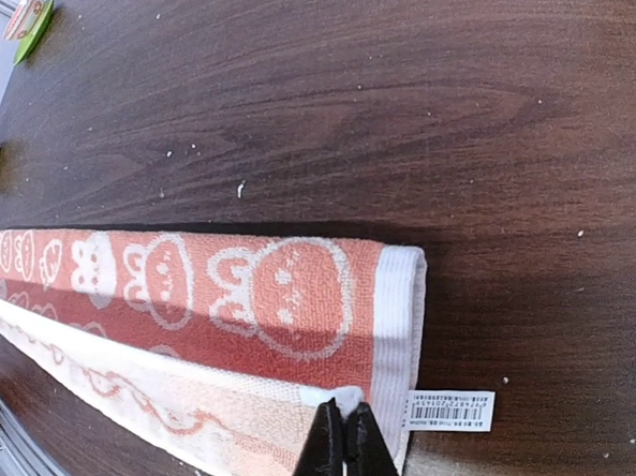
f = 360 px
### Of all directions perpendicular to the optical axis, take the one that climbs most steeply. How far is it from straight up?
63 degrees

